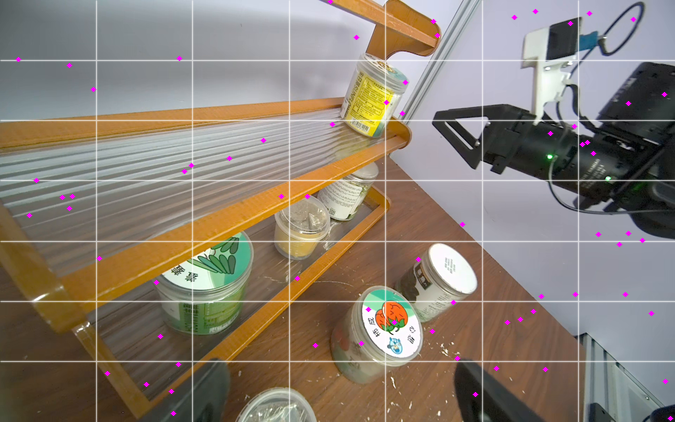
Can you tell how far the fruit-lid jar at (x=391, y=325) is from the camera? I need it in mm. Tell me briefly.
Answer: Along the camera's viewing axis, the fruit-lid jar at (x=391, y=325) is 262 mm out.
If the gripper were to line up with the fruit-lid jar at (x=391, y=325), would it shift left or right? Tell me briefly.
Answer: Compared with the jaws, the fruit-lid jar at (x=391, y=325) is off to the right.
